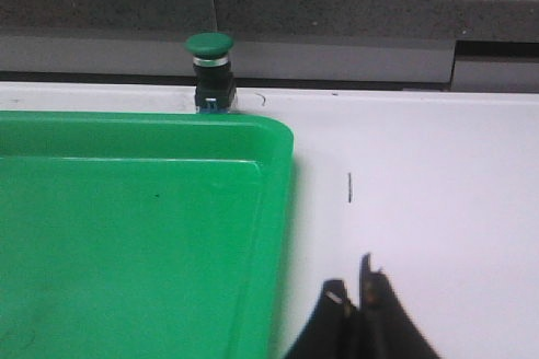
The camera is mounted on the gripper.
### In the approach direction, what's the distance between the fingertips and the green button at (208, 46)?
around 33.1 centimetres

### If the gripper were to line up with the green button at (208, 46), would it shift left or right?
left

